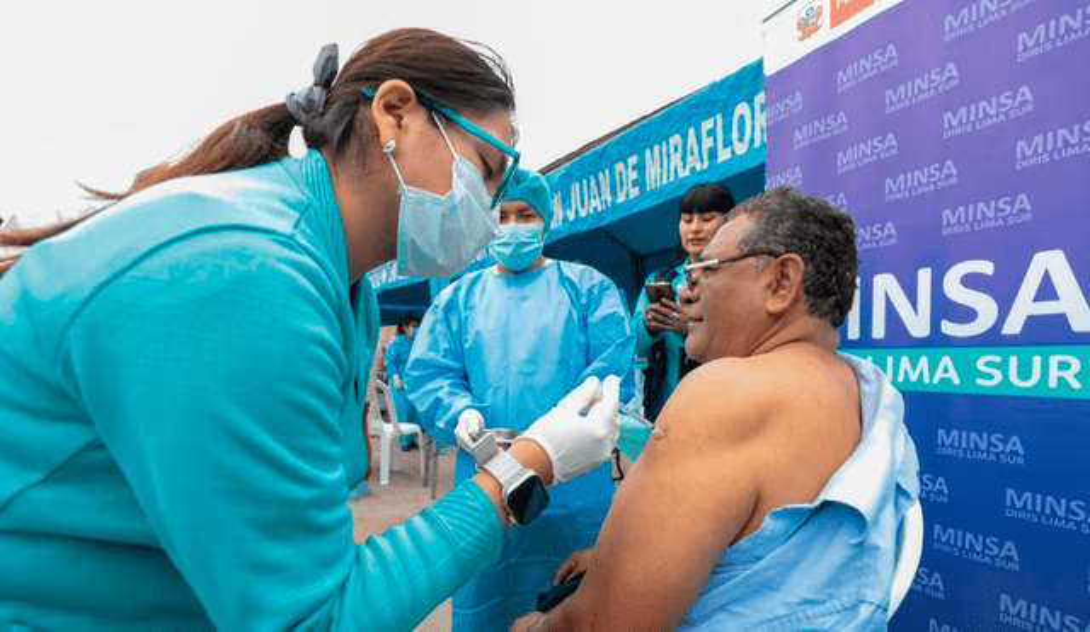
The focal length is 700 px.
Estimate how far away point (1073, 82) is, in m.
0.855
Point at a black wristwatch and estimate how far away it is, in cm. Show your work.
Location: (511, 481)
Opposite edges: (479, 440), (537, 515)
Size in the image = sqrt((537 - 479)**2 + (515 - 440)**2) = 95 px
Physical size ~ 7.4 cm
Distance from the camera = focal length * physical size / size in the image = 700 * 7.4 / 95 = 54.5 cm
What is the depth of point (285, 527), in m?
0.422
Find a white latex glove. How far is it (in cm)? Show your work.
Location: (579, 430)
Opposite edges: (552, 474), (617, 377)
Size in the image = sqrt((617 - 552)**2 + (474 - 377)**2) = 117 px
Physical size ~ 10.8 cm
Distance from the camera = focal length * physical size / size in the image = 700 * 10.8 / 117 = 64.6 cm
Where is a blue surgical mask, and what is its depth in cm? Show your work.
Location: (443, 220)
Opposite edges: (423, 275), (465, 159)
Size in the image = sqrt((465 - 423)**2 + (275 - 159)**2) = 123 px
Physical size ~ 11.4 cm
Distance from the camera = focal length * physical size / size in the image = 700 * 11.4 / 123 = 64.9 cm
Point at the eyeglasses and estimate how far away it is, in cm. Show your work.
Location: (474, 133)
Opposite edges: (363, 89), (513, 172)
Size in the image = sqrt((513 - 363)**2 + (172 - 89)**2) = 171 px
Physical size ~ 15.0 cm
Distance from the camera = focal length * physical size / size in the image = 700 * 15.0 / 171 = 61.4 cm
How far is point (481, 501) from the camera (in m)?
0.523
